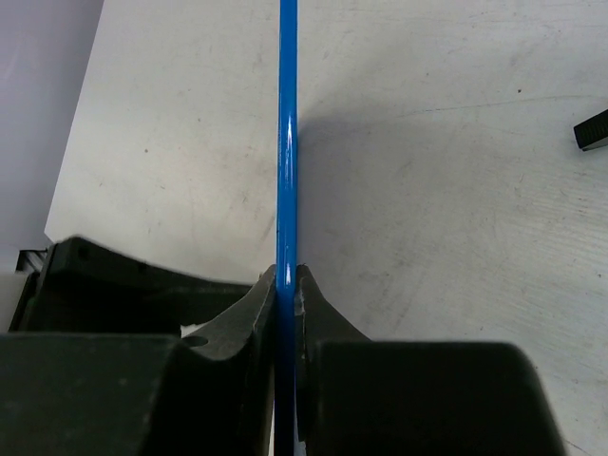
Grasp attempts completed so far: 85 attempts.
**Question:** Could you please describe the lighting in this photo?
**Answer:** Rather dim, with soft shadows

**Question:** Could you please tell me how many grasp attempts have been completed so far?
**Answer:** So far, 85 grasp attempts have been completed.

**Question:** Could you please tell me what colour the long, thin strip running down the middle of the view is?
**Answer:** The strip is blue.

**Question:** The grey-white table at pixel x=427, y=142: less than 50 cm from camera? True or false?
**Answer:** true

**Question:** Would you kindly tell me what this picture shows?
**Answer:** A black gripper is over a pale, scuffed surface, with a long, thin blue strip running down the middle of the view and part of a black object at the right edge.

